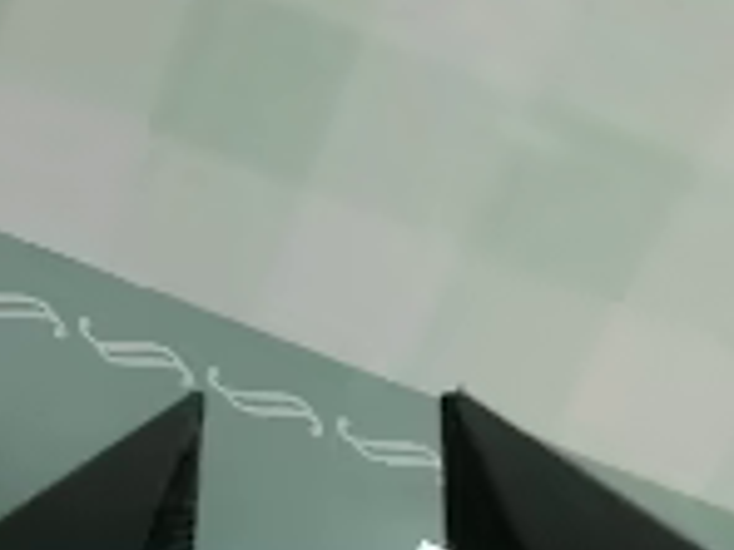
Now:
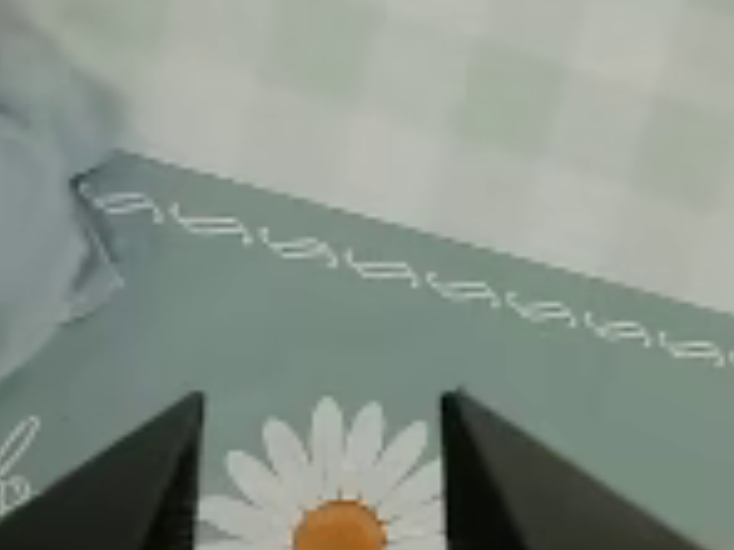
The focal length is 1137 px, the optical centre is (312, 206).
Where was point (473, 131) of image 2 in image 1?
out of view
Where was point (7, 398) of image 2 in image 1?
out of view
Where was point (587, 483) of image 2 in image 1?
on the gripper
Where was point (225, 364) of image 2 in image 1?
out of view
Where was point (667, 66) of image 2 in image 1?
out of view
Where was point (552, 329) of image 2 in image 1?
out of view
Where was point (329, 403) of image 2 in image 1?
out of view
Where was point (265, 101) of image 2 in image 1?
out of view
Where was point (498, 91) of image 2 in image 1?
out of view
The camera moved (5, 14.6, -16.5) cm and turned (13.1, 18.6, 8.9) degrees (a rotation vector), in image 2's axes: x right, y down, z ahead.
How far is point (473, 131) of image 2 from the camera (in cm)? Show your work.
Same point in image 1: out of view, so can't triangulate
Depth ≈ 46.6 cm
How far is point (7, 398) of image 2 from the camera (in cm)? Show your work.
Same point in image 1: out of view, so can't triangulate
Depth ≈ 44.1 cm
